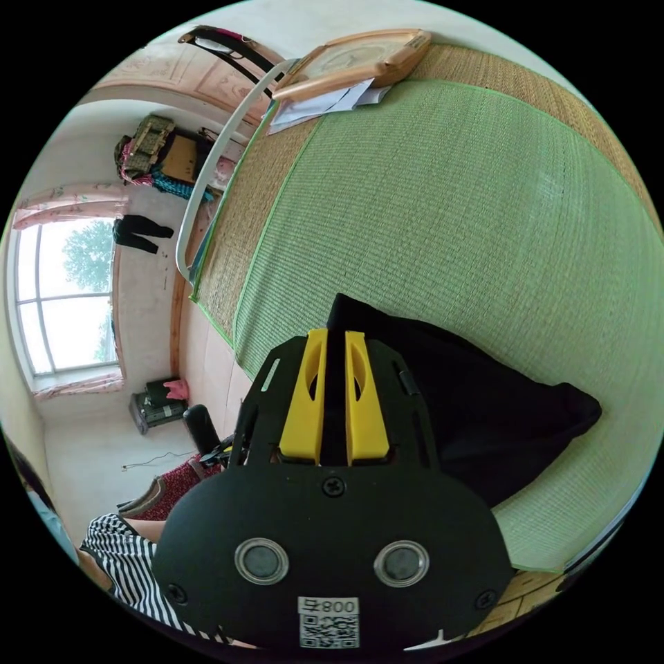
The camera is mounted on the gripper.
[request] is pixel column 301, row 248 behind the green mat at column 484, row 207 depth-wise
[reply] yep
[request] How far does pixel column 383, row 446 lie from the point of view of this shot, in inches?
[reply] Somewhere near 2.4 in.
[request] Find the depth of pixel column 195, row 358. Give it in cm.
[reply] I'd estimate 196.6 cm.
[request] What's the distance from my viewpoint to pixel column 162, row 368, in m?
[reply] That's 2.230 m.
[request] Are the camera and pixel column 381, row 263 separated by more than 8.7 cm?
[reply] yep
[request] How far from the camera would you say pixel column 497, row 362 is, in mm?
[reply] Estimated at 152 mm.
